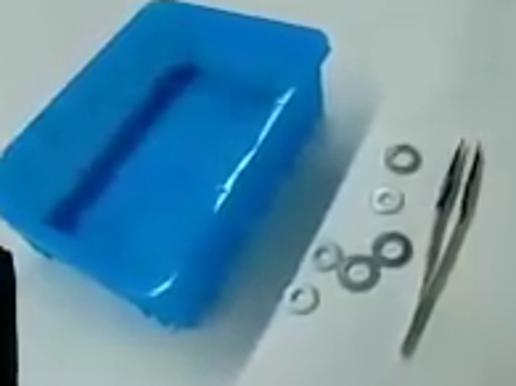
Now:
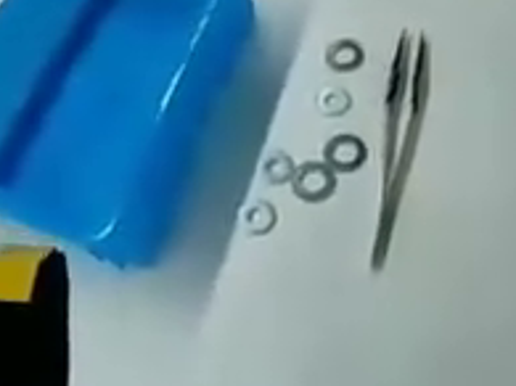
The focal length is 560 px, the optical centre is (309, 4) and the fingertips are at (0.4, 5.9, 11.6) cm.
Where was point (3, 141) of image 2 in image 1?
[70, 193]
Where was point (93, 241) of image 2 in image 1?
[144, 298]
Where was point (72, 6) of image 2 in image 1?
[151, 78]
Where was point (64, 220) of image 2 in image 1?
[119, 274]
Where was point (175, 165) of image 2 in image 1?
[231, 239]
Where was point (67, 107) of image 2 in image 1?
[134, 170]
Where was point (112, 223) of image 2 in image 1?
[166, 284]
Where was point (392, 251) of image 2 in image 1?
[424, 342]
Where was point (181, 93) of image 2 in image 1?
[247, 175]
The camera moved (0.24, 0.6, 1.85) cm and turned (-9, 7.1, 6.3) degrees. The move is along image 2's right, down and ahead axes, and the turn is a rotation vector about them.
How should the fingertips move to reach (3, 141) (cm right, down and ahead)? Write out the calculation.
Same point in image 1: (70, 193)
Lens distortion: too large to triangulate
Depth by eye ≈ 25.2 cm
Right of the camera ≈ -15.8 cm
Down from the camera ≈ 7.1 cm
From the fingertips = (right, down, depth) - fingertips = (-15.8, 7.1, 25.2) - (0.4, 5.9, 11.6) = (-16.2, 1.2, 13.6) cm
Would the fingertips close on that exact spot? no
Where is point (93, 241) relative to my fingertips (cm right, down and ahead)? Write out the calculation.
Same point in image 1: (144, 298)
Lens distortion: too large to triangulate
Depth by eye ≈ 16.9 cm
Right of the camera ≈ -7.4 cm
Down from the camera ≈ 8.1 cm
From the fingertips = (right, down, depth) - fingertips = (-7.4, 8.1, 16.9) - (0.4, 5.9, 11.6) = (-7.8, 2.2, 5.3) cm
Would the fingertips close on that exact spot? no
